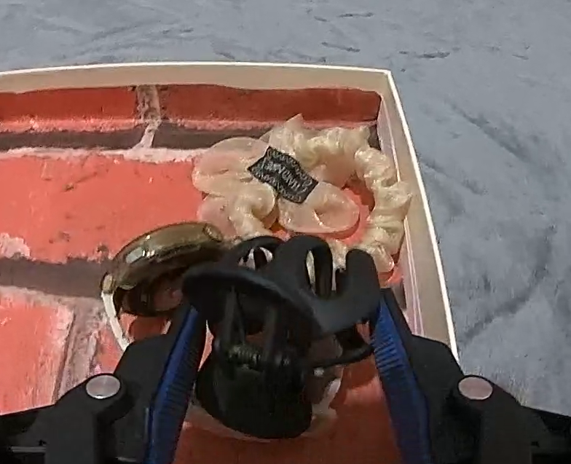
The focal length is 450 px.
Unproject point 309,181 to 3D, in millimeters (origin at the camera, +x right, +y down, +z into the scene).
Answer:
(9, -20, 178)

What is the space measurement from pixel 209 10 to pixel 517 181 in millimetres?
244

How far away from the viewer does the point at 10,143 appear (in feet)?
0.701

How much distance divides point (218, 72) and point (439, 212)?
124 mm

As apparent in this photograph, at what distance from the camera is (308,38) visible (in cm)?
28.1

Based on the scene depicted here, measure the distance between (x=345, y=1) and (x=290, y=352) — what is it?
0.308m

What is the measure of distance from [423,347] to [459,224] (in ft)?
0.372

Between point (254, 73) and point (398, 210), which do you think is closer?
point (398, 210)

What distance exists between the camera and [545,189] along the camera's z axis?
0.667 feet

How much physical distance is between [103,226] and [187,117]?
0.242 feet

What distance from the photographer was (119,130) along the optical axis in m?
0.221

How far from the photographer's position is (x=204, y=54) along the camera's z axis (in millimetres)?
265

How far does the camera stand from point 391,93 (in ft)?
0.631

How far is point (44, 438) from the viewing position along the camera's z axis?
0.068 metres

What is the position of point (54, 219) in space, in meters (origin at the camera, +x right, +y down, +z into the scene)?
(-0.104, -0.004, 0.185)

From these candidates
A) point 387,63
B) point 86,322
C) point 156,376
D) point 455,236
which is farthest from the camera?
point 387,63

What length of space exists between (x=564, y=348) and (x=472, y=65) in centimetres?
19.9

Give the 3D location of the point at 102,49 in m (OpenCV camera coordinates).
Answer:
(-0.125, -0.122, 0.270)

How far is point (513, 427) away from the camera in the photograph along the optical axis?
66 millimetres

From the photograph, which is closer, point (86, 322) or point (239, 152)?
point (86, 322)

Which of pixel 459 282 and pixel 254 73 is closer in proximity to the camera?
pixel 459 282

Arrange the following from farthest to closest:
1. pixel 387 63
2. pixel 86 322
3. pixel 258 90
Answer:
1. pixel 387 63
2. pixel 258 90
3. pixel 86 322

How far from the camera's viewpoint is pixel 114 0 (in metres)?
0.321
